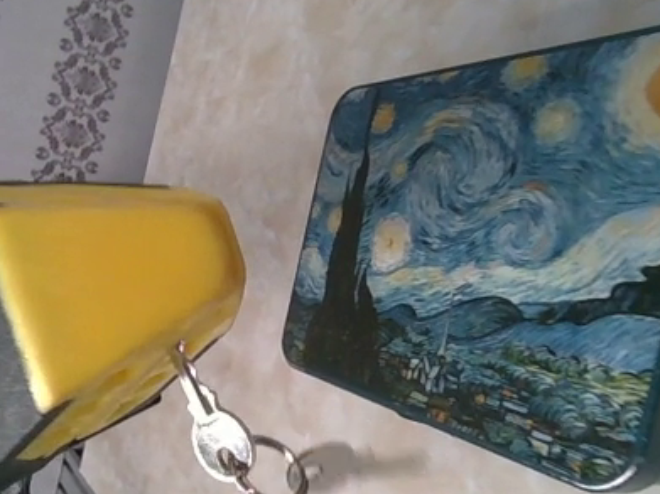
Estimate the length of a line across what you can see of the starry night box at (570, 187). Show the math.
True size ≈ 12.7 cm
Edges: (509, 457), (604, 38)
Size in the image = √((604 − 509)² + (457 − 38)²) = 430 px
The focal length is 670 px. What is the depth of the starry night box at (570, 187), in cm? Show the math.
Distance = focal length × true size ÷ size in the image = 670 × 12.7 ÷ 430 = 19.8 cm
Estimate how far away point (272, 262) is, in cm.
47.4
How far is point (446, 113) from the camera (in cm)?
24.3
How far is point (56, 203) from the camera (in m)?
0.11
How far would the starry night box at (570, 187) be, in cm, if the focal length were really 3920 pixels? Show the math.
Distance = focal length × true size ÷ size in the image = 3920 × 12.7 ÷ 430 = 115.8 cm
